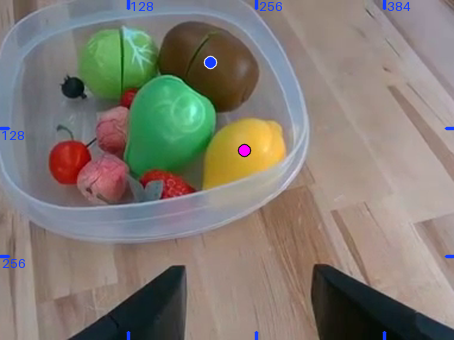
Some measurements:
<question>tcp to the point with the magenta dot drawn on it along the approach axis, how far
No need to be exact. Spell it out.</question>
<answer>twelve centimetres</answer>
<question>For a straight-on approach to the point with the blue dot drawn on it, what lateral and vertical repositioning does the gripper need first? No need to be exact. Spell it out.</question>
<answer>two centimetres left / six centimetres up</answer>
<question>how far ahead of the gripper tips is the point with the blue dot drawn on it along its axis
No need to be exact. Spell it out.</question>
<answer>fifteen centimetres</answer>
